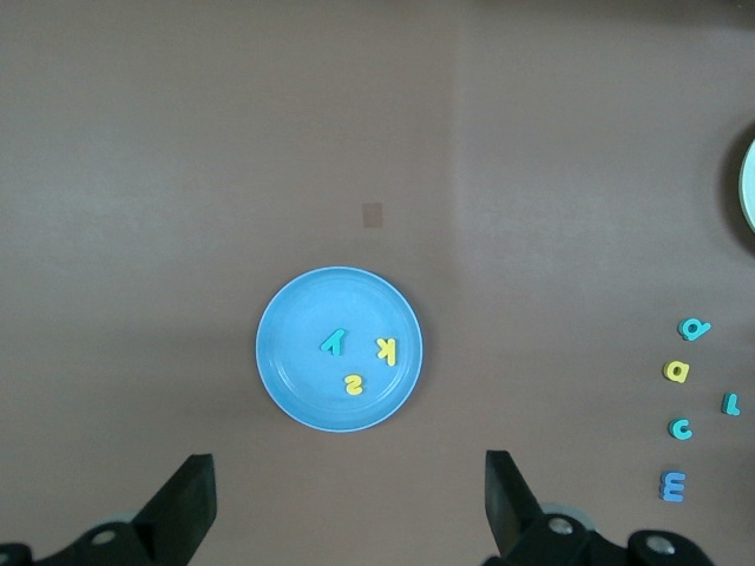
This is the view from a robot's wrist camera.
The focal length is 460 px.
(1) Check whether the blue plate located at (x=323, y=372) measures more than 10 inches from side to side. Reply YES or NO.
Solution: NO
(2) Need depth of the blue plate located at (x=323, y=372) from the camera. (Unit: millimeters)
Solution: 564 millimeters
